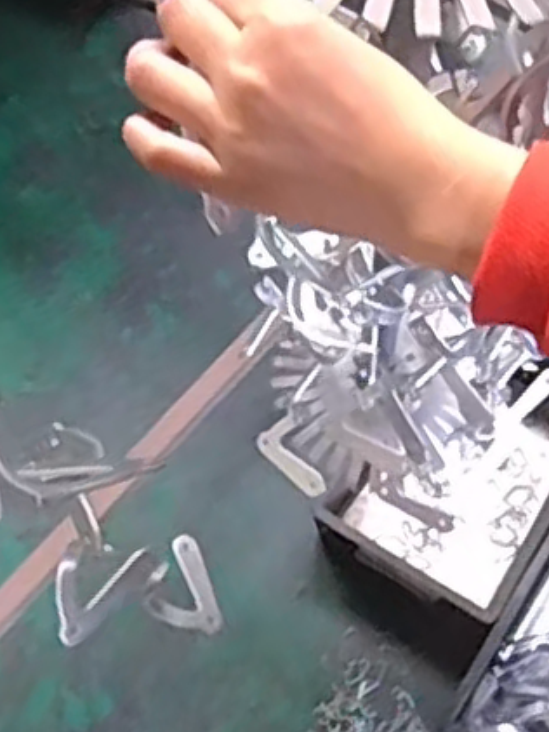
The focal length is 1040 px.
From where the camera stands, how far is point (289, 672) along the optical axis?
4.229 feet

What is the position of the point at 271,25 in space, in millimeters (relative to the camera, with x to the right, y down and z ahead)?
(-1, -113, 337)

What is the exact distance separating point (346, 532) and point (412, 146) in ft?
3.119

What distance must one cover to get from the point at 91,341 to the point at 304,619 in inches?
19.75

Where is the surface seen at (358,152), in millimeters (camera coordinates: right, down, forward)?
(29, -73, 348)

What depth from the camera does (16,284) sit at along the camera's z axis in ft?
5.100

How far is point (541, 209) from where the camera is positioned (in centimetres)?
33.6

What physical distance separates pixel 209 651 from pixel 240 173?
1031mm

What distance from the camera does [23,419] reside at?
151.1 cm

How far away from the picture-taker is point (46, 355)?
60.08 inches

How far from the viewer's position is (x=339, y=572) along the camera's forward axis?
1.314 m

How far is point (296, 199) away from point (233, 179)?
0.023 meters

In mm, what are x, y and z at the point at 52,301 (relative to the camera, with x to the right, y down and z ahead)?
(-315, -96, 1536)

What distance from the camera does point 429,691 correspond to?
1271mm

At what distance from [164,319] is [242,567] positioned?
0.377 metres

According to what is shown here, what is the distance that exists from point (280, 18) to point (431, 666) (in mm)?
1080

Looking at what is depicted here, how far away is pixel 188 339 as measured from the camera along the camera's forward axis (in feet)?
4.863

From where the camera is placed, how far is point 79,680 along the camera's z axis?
1303 mm
